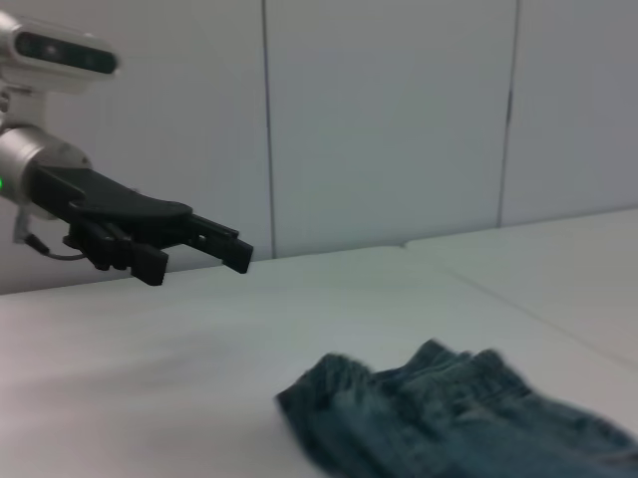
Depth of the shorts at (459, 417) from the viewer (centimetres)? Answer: roughly 45.0 cm
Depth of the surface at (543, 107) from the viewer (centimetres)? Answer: roughly 92.5 cm
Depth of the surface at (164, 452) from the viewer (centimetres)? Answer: roughly 42.5 cm
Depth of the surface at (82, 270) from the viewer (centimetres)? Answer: roughly 76.2 cm
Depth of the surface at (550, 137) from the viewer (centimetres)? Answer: roughly 94.6 cm
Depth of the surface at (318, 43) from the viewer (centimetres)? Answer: roughly 77.9 cm
